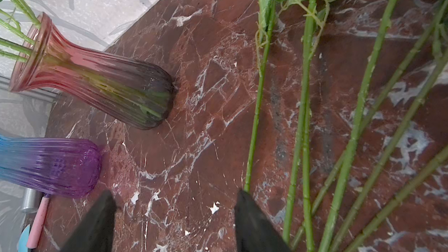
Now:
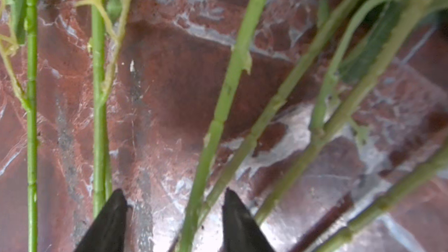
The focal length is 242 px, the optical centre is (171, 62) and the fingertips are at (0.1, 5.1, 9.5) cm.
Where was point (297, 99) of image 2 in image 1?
[433, 56]
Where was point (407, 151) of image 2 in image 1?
out of view
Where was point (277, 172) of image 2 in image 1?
[423, 98]
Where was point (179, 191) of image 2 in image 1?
[352, 117]
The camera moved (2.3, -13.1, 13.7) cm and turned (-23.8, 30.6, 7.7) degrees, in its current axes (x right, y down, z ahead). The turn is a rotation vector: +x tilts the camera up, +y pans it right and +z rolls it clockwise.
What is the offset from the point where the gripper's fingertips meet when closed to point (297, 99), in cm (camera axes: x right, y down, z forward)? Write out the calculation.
Same point in image 1: (433, 56)
Lens distortion: small
Without the rotation = (433, 56) rotated by (23.8, -30.6, -7.7) degrees = (248, -56)
Parallax in y = -56 - 99 = -155 px
Pixels from centre = -56 - 62 = -118 px
Depth = (focal length * move down - pixels from centre * move ahead) / parallax = (242 * (-13.1) - (-118) * 13.7) / (-155) = (-3170.2 - (-1616.6)) / (-155) = -1553.6 / (-155) = 10.0 cm
Right of the camera = (x - centre x) * depth / focal length = (297 - 171) * 10.0 / 242 = 5.2 cm
Down from the camera = (y - centre y) * depth / focal length = (99 - 62) * 10.0 / 242 = 1.5 cm
From the fingertips = (right, down, depth) - fingertips = (5.2, 1.5, 10.0) - (0.1, 5.1, 9.5) = (5.1, -3.6, 0.5) cm
Between the fingers? no
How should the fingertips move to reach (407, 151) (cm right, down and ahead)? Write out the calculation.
Same point in image 1: out of view, so can't triangulate
Estimated depth ~ 9.2 cm
Right of the camera ~ 9.0 cm
Down from the camera ~ 3.1 cm
From the fingertips = (right, down, depth) - fingertips = (9.0, 3.1, 9.2) - (0.1, 5.1, 9.5) = (8.9, -2.0, -0.3) cm
Between the fingers? no
